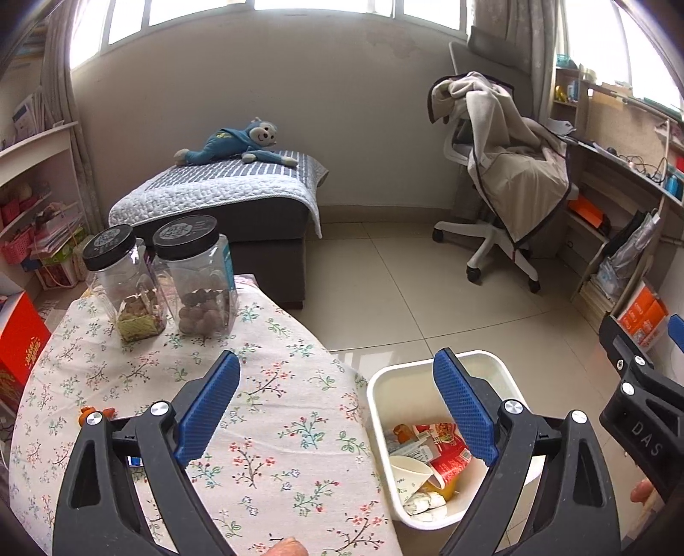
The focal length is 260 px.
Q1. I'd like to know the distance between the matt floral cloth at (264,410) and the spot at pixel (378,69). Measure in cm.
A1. 125 centimetres.

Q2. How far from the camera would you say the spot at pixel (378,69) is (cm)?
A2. 85 centimetres.

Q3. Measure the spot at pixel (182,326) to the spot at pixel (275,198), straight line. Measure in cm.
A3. 33 centimetres.

